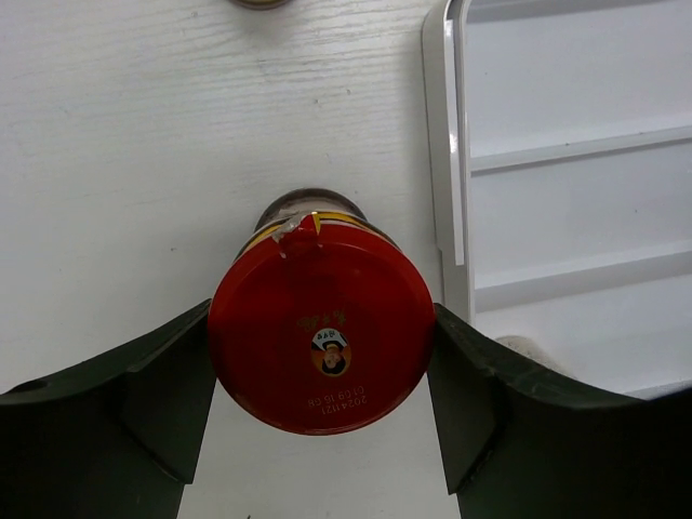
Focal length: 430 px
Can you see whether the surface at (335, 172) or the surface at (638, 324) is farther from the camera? The surface at (638, 324)
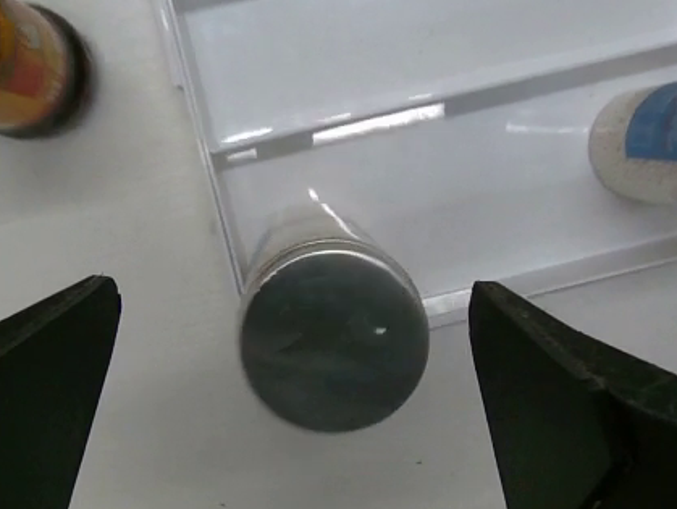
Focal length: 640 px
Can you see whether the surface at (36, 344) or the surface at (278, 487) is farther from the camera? The surface at (278, 487)
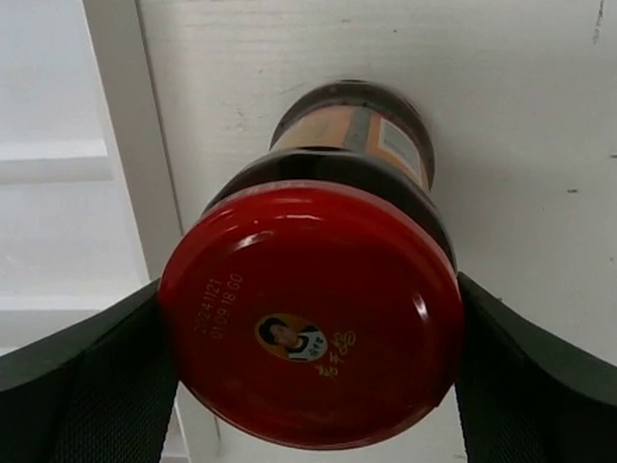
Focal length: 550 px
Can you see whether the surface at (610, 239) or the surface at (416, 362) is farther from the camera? The surface at (610, 239)
